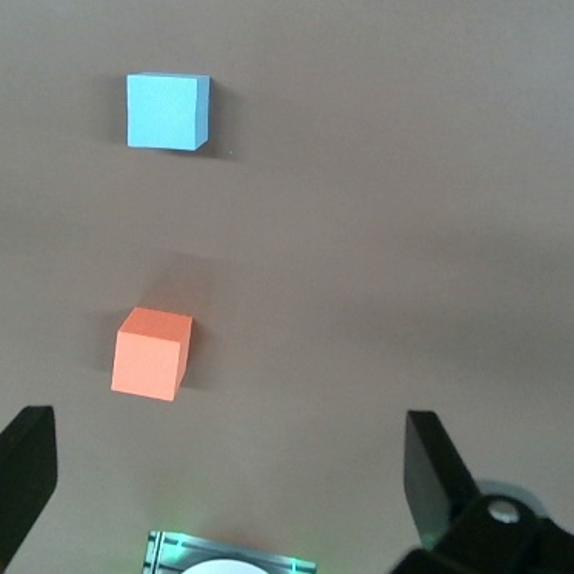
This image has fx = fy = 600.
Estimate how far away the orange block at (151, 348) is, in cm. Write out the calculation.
Actual size ≈ 8.2 cm
Edge pixels: (143, 396), (158, 311)
Size in the image = √((158 − 143)² + (396 − 311)²) = 86 px
Distance = focal length × actual size ÷ size in the image = 600 × 8.2 ÷ 86 = 57.2 cm
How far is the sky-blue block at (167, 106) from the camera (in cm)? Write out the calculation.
Actual size ≈ 6.1 cm
Edge pixels: (166, 148), (168, 74)
Size in the image = √((168 − 166)² + (148 − 74)²) = 74 px
Distance = focal length × actual size ÷ size in the image = 600 × 6.1 ÷ 74 = 49.5 cm
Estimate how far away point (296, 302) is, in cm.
59.8
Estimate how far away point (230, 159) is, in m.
0.565
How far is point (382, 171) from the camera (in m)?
0.561
